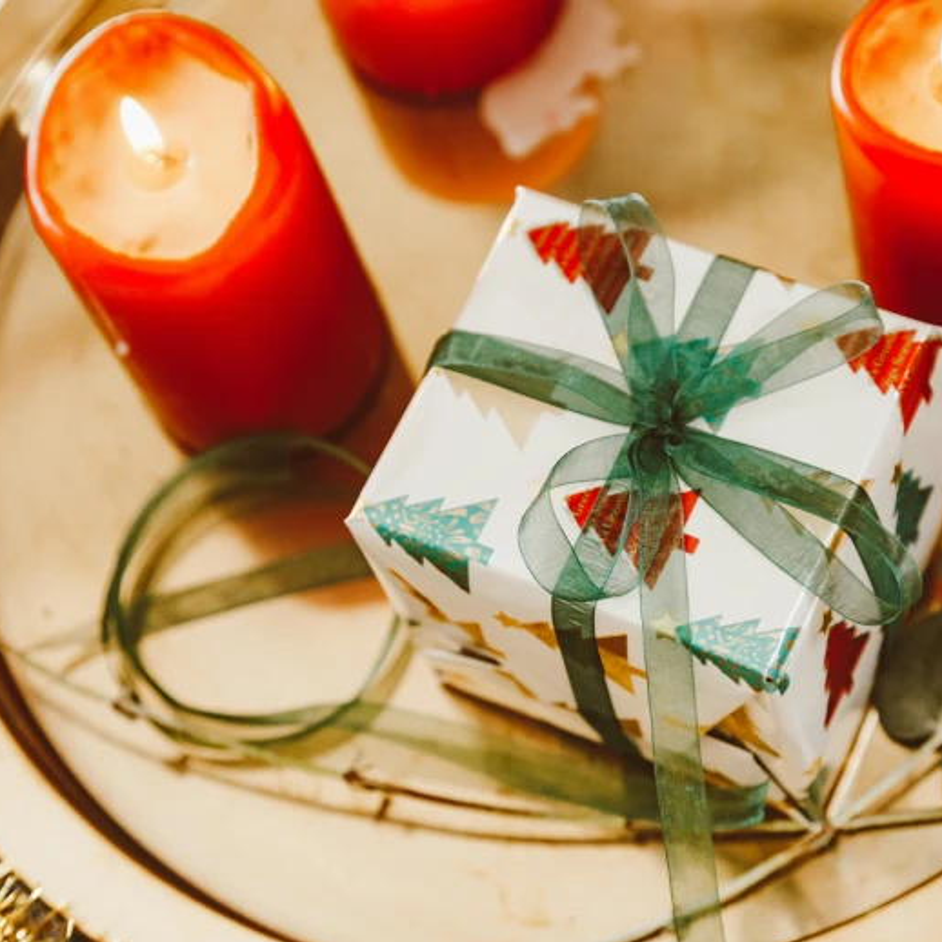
What depth does the camera see the ribbon bow at (653, 495) at? 18.0 in
Please determine how far apart the thin green ribbon strand at (306, 571) and the ribbon bow at (653, 495) are. 4.6 in
Guess how far the thin green ribbon strand at (306, 571) is from the lens. 21.3 in
Depth of the wrapped gift box at (730, 584) from the viewer? 17.7 in
